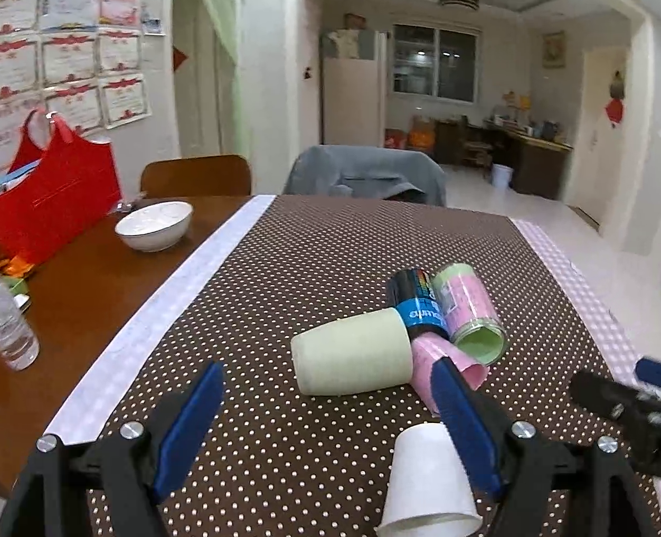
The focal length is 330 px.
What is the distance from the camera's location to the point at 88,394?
0.286 m

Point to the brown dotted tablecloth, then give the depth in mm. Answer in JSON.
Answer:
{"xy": [323, 253], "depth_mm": 577}

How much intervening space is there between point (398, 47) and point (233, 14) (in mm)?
2917

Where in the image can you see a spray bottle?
[1, 313]

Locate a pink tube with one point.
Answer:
[426,359]

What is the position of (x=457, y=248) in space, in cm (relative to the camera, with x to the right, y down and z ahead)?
(24.6, -4.0, 59.7)

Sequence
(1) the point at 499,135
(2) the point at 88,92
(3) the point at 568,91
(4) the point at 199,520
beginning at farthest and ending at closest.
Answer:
(1) the point at 499,135
(3) the point at 568,91
(2) the point at 88,92
(4) the point at 199,520

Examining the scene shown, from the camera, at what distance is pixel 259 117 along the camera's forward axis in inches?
88.37

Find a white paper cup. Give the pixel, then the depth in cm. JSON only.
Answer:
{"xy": [426, 488], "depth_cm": 17.2}

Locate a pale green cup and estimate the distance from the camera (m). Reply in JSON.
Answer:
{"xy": [352, 359], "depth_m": 0.281}

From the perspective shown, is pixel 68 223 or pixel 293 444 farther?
pixel 68 223

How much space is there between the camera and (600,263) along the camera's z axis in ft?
6.834

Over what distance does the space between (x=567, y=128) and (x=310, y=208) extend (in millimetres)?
4216

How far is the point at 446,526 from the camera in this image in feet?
0.586

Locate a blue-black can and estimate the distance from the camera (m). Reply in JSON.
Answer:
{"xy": [421, 307], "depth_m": 0.307}

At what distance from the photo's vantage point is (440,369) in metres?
0.110

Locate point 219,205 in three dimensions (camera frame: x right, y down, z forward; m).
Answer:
(-0.284, -0.163, 0.793)

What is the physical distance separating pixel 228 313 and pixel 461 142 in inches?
180.36

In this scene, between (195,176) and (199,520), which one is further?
(195,176)

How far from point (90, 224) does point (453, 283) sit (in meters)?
0.895

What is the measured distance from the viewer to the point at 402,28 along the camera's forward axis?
11.625 ft

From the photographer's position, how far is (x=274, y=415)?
0.960 ft

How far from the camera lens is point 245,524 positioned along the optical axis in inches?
7.59
